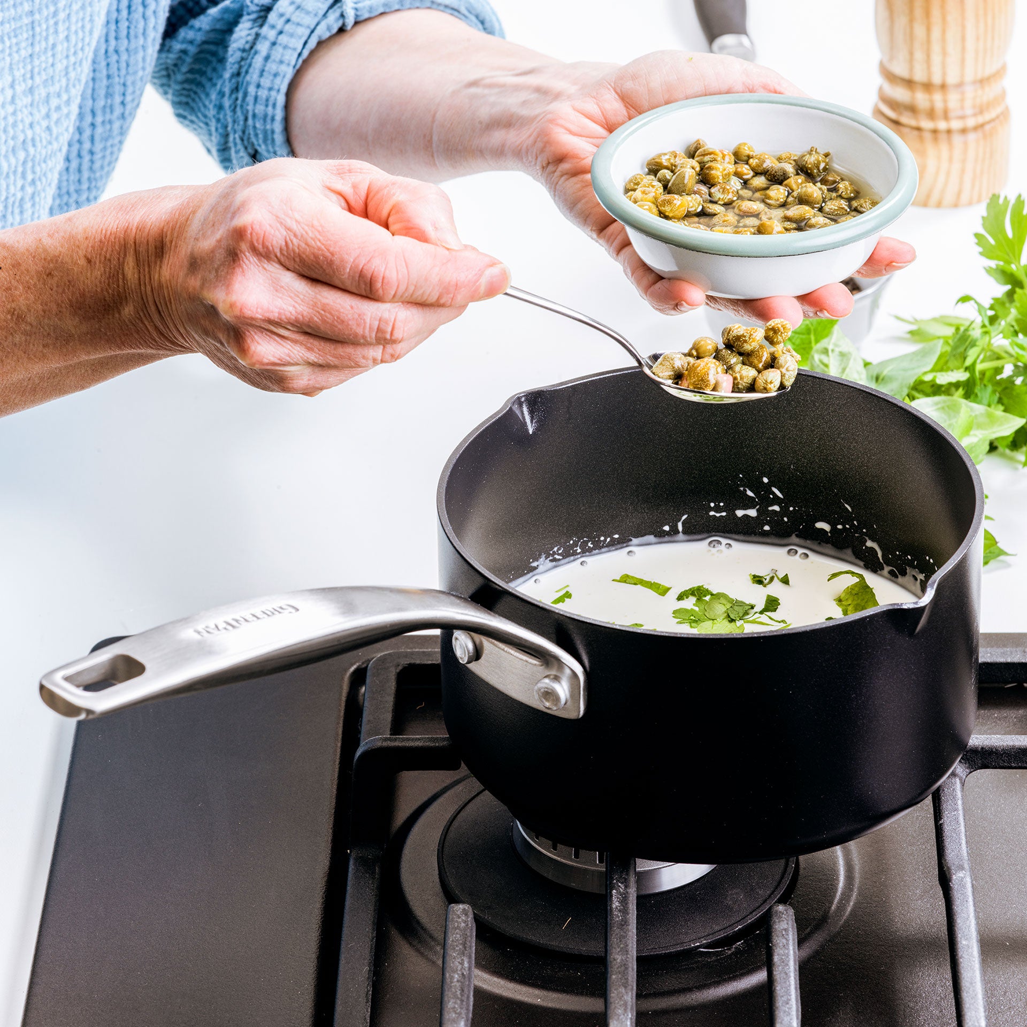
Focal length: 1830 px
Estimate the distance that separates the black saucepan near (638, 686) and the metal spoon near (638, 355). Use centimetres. Somewhere around 18.8 cm.
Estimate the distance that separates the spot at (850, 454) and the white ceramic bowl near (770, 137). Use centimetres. Somewhere around 15.5 cm.
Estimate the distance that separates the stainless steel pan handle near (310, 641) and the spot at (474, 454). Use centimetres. Somewhere around 15.2 cm.
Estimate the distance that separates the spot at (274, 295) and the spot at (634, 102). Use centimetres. Somewhere around 26.9 cm.
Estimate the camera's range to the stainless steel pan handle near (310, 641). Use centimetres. Approximately 50.9 cm.
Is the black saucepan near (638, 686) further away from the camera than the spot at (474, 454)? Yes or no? no
